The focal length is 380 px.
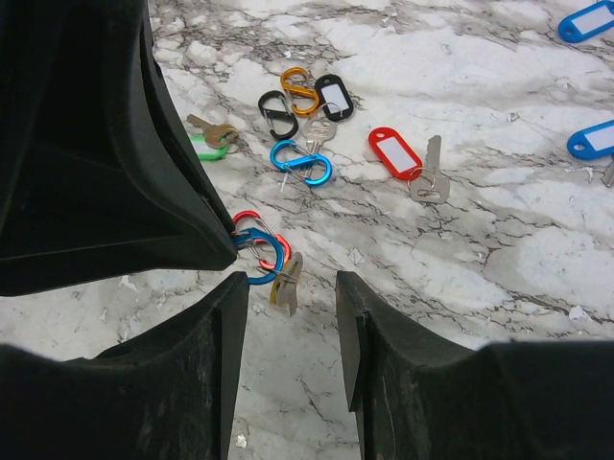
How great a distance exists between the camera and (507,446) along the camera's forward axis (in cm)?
3.2

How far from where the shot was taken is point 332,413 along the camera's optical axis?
20.2 centimetres

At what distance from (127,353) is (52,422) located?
0.033m

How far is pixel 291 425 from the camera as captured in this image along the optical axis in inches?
8.00

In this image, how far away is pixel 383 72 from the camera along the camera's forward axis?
0.291 metres

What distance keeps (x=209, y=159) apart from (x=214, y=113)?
4.6 cm

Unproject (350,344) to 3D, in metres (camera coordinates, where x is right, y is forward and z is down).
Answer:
(0.012, 0.105, 0.031)

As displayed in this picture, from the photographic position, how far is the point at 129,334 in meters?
0.243

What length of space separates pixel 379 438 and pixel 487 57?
29.5 centimetres

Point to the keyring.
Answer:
(261, 251)

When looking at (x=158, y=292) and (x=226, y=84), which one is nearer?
(x=158, y=292)

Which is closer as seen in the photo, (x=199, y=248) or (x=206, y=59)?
(x=199, y=248)

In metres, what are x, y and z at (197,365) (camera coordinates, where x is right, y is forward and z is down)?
(-0.023, 0.076, 0.027)

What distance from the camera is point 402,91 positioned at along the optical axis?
28.1 centimetres

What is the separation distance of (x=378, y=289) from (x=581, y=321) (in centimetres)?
10.7

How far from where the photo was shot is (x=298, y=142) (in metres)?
0.278

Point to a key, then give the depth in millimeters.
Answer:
[286,278], 236 millimeters

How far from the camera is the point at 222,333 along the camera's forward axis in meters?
0.098

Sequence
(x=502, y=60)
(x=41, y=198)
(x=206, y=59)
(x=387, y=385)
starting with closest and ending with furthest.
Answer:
(x=387, y=385), (x=41, y=198), (x=502, y=60), (x=206, y=59)
